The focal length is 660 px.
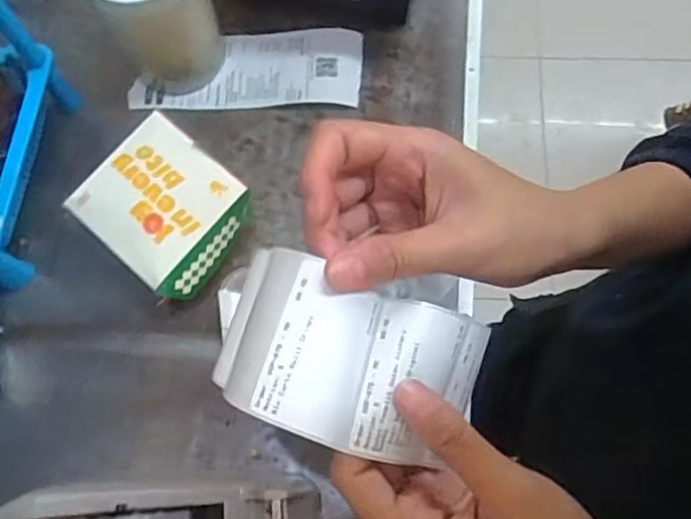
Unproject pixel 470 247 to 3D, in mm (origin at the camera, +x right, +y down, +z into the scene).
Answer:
(49, -5, 258)

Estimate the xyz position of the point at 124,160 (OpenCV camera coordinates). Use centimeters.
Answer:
(-17.6, -7.9, 52.4)

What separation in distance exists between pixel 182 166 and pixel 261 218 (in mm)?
87

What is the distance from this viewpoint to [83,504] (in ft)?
1.385

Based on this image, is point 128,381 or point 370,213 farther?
point 128,381

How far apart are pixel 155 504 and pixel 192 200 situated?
0.726 ft

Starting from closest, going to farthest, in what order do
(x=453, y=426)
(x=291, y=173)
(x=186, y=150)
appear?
(x=453, y=426)
(x=186, y=150)
(x=291, y=173)

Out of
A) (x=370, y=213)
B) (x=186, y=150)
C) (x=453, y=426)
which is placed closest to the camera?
(x=453, y=426)

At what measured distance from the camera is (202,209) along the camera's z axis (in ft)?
1.669

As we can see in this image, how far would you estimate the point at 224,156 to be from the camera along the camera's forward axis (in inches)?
23.52

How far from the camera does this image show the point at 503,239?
0.262m

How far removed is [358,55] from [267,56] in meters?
0.085

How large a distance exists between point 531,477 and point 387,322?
0.079 metres

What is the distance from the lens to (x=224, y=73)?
0.614m

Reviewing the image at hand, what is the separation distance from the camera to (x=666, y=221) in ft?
1.032

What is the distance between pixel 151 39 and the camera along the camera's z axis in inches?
21.33

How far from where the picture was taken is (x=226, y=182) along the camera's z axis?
51.1 cm

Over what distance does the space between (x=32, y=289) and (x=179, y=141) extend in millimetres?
187

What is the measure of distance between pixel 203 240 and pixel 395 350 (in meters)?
0.290

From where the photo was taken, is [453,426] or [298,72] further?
[298,72]

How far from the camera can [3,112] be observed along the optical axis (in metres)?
0.547

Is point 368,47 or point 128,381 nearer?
point 128,381

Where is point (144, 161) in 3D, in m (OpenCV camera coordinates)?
(-0.160, -0.078, 0.521)
